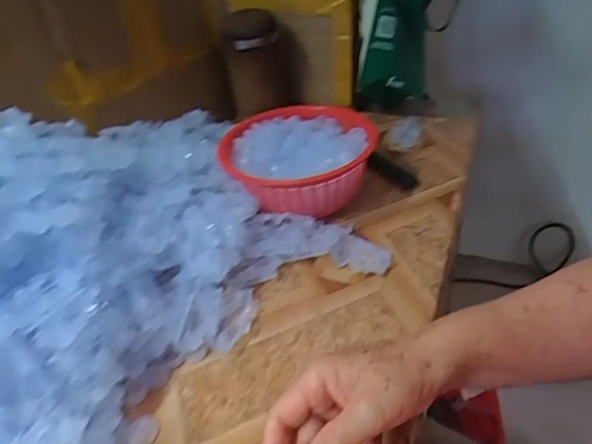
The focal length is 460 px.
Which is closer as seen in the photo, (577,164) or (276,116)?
(276,116)

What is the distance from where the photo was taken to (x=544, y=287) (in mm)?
345

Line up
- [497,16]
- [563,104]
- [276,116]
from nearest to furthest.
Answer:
[276,116], [497,16], [563,104]

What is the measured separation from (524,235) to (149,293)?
1.193 metres

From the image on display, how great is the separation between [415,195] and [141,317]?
0.348m

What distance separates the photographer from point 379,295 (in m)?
0.442

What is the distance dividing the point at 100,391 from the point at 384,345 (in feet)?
0.691

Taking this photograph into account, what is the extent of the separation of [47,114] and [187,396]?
1.411 feet

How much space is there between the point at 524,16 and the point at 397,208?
53.8 cm

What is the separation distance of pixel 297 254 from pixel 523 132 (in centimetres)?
85.7

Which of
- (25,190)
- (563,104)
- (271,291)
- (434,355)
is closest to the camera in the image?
(434,355)

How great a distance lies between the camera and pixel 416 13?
0.652 meters

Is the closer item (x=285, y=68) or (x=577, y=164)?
(x=285, y=68)

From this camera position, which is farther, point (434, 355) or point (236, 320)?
point (236, 320)

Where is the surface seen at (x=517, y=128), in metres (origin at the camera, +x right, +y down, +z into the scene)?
(0.522, -0.221, 1.074)

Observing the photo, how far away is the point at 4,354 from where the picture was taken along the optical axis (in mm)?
321

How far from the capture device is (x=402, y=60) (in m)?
0.704

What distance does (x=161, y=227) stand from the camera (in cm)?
46.1

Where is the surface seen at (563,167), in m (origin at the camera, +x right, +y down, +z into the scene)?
(0.713, -0.146, 1.219)

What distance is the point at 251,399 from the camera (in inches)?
14.58

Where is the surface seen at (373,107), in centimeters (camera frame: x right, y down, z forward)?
(12.6, -18.6, 74.3)

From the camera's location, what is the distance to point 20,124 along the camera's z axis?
1.536 feet

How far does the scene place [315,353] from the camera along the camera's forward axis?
399 mm
